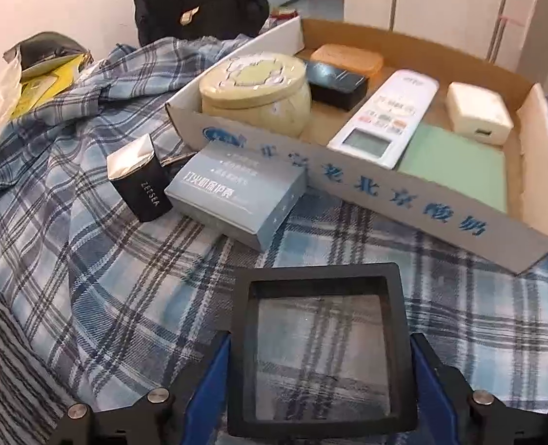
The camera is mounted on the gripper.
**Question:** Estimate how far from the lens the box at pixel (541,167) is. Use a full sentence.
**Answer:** Measured from the camera, the box at pixel (541,167) is 130 millimetres away.

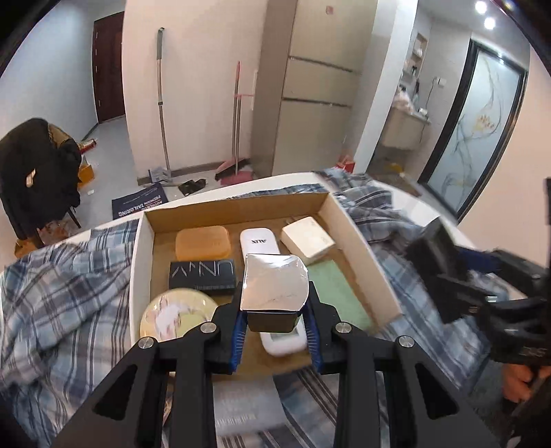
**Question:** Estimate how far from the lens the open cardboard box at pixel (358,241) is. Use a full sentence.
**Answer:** Measured from the camera, the open cardboard box at pixel (358,241) is 230 millimetres away.

